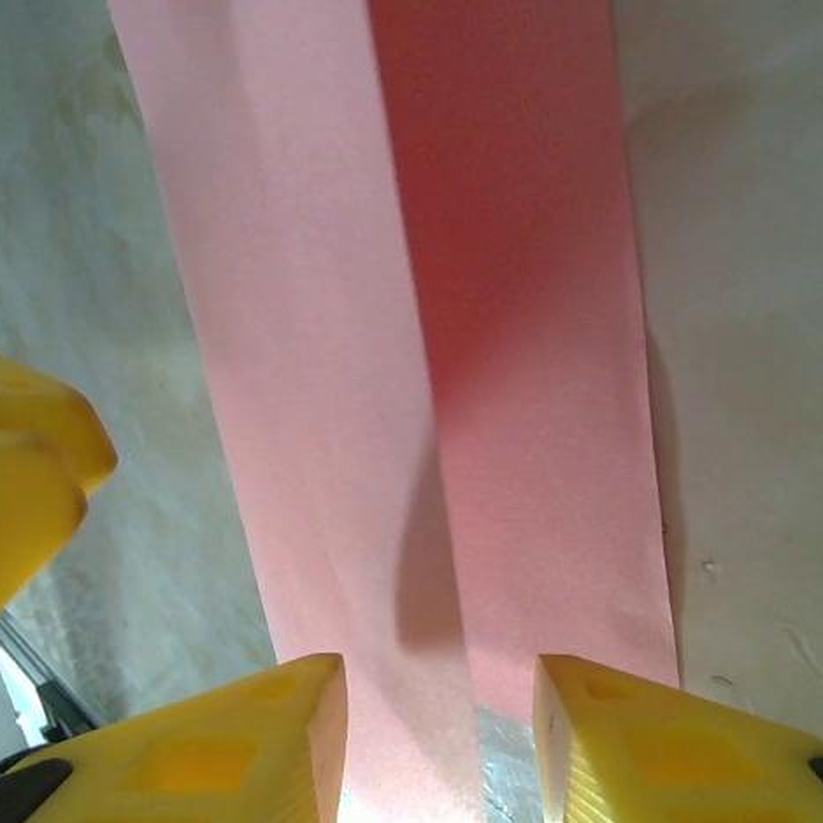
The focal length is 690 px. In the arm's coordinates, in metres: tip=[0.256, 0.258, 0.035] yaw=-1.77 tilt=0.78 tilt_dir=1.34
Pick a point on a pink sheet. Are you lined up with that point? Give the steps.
Pink sheet: at (267, 114)
Where the gripper would land if it went straight down: (555, 602)
Gap right in the picture ~ -0.066 m
Gap up in the picture ~ 0.071 m
Picture right, in the arm's axes = (cos(yaw), sin(yaw)) = (cos(-1.77), sin(-1.77)) = (-0.198, -0.980)
Picture up, in the arm's axes = (-sin(yaw), cos(yaw)) = (0.980, -0.198)
Move = gap right * picture right + gap up * picture up = -0.066 * (-0.198, -0.980) + 0.071 * (0.980, -0.198) = (0.083, 0.051) m
New position = tip + move = (0.256, 0.258) + (0.083, 0.051) = (0.339, 0.309) m
Distance to move = sqrt(0.083**2 + 0.051**2) = 0.097 m
Lined up (within 0.02 m)? 0.097 >= 0.02, so no
